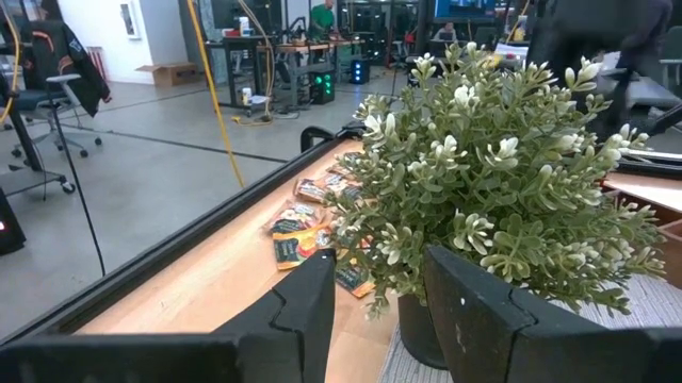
<question>Checking: how far is the surface at <350, 26> from my camera right now? A rough figure will do.</question>
<answer>approximately 5.0m</answer>
<question>How far off is the surface at <156, 164> from whoever took this picture? A rough figure will do.</question>
<answer>approximately 2.9m</answer>
<question>camera to the surface at <355, 79> distance pls
A rough figure will do.</question>
<answer>approximately 5.2m</answer>
<question>How far is the surface at <185, 246> from where the picture was taken? A rough figure will do.</question>
<answer>approximately 0.4m</answer>
<question>Give me the depth of the surface at <258, 26>. A rough figure will do.</question>
<answer>approximately 3.6m</answer>
<question>Looking at this photo, is the surface at <136, 166> farther from the camera than the surface at <452, 131>? Write 1 for yes and 0 for no.</question>
<answer>1</answer>
<question>how far between the green potted plant at pixel <501, 202> and the surface at <258, 26>
A rough figure will do.</question>
<answer>approximately 4.0m</answer>
<question>Measure the straight-line distance from the surface at <452, 131> to the surface at <350, 26>. A rough figure will do.</question>
<answer>approximately 5.4m</answer>
